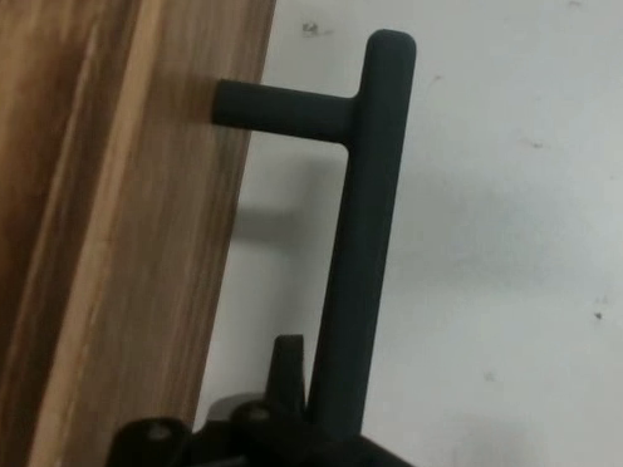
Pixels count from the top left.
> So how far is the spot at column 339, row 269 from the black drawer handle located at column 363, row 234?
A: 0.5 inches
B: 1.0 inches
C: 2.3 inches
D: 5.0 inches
A
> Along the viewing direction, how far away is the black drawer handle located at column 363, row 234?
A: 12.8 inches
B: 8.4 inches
B
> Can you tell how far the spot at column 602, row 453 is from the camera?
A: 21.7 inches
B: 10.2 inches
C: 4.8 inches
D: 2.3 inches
B
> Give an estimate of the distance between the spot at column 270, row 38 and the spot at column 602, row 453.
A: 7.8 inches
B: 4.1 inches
A
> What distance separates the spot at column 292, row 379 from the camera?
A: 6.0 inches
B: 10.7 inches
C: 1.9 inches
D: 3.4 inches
A
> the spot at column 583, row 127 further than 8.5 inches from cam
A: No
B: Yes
B
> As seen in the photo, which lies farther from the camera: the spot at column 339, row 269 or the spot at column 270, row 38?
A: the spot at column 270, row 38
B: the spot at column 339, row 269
A
